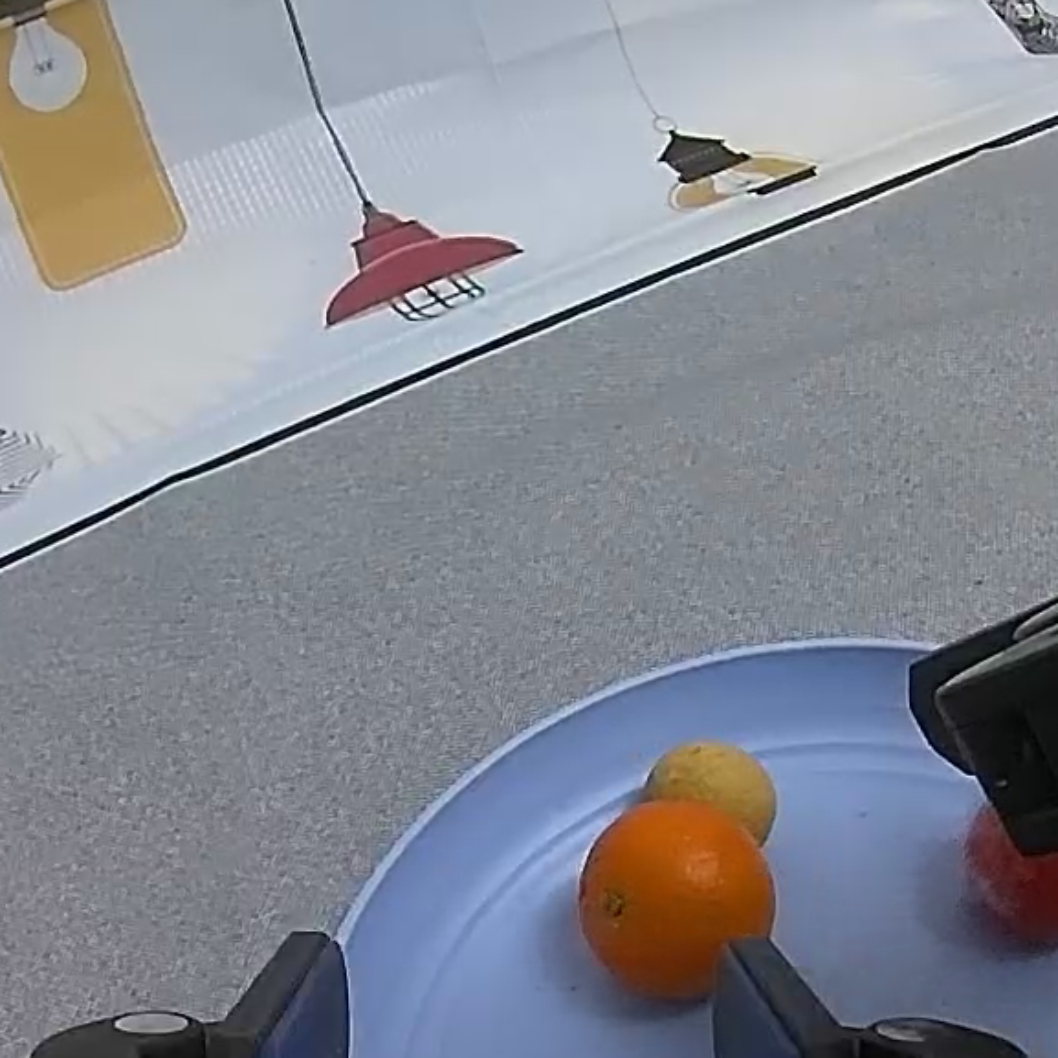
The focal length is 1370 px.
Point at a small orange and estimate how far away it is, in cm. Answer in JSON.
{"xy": [673, 881], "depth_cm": 25.4}
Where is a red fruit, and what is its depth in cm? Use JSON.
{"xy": [1051, 897], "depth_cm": 24.9}
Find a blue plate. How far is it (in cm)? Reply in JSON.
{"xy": [490, 1036], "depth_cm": 26.4}
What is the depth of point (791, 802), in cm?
29.6
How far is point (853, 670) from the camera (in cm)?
30.1
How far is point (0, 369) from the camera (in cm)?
47.7
